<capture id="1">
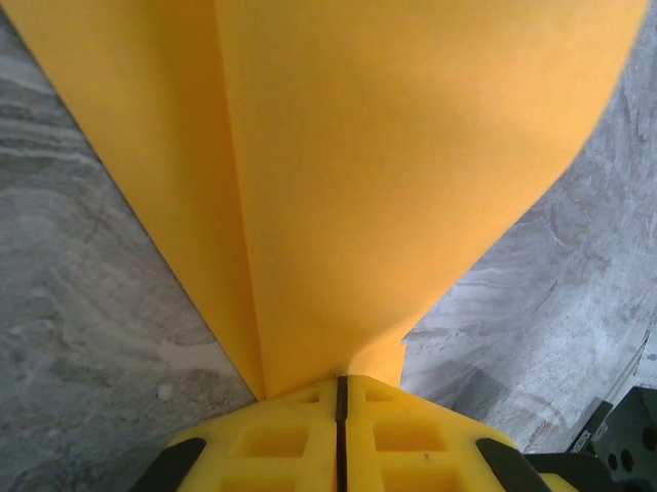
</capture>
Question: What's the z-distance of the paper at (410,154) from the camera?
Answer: 8.9 centimeters

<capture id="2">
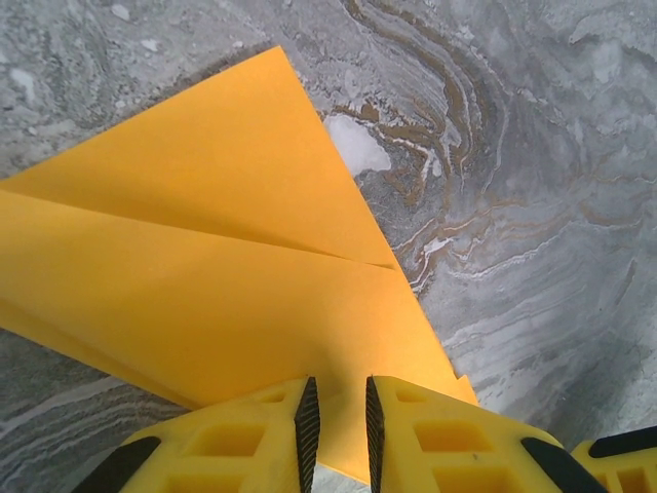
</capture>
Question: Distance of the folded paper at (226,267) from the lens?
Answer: 8.3 centimeters

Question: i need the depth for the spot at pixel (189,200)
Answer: 7.9 centimeters

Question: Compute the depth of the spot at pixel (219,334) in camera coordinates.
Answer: 8.2 centimeters

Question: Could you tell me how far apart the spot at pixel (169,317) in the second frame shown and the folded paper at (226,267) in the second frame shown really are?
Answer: 1.4 centimeters

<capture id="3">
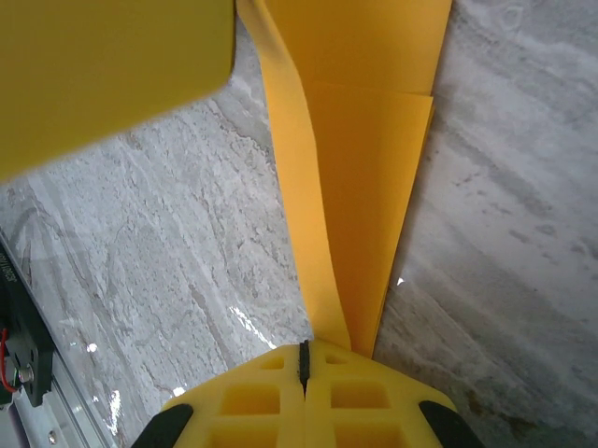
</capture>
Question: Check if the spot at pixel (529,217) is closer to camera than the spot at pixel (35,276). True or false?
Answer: true

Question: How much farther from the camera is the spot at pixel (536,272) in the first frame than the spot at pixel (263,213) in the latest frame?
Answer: 6.5 centimeters

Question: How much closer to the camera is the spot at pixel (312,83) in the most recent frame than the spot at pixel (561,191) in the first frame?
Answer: 8.2 centimeters

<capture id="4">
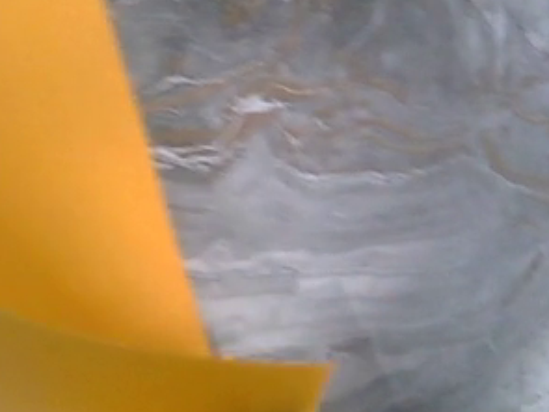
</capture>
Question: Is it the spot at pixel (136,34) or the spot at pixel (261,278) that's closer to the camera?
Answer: the spot at pixel (136,34)

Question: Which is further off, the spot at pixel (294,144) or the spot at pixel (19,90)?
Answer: the spot at pixel (294,144)

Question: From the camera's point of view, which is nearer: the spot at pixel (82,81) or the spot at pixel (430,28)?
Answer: the spot at pixel (82,81)

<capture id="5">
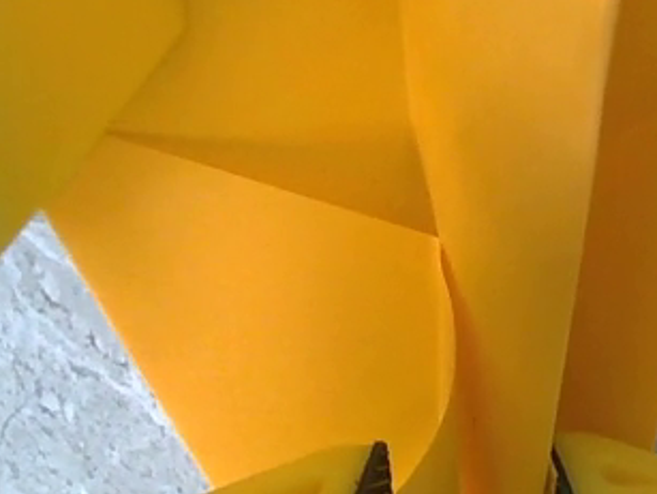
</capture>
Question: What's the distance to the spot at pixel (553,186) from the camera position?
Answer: 7.4 centimeters

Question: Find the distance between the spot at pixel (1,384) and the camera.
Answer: 16.9 centimeters

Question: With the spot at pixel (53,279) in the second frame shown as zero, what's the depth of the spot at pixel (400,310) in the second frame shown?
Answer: 4.0 centimeters

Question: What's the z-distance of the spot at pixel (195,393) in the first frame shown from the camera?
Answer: 6.7 centimeters

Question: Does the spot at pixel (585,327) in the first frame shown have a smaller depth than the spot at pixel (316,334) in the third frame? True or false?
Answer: false

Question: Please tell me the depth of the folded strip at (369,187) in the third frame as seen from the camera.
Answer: 7.8 centimeters

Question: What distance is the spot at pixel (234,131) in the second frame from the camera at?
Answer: 8.3 centimeters

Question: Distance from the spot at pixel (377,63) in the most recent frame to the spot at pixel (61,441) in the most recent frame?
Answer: 10.3 centimeters

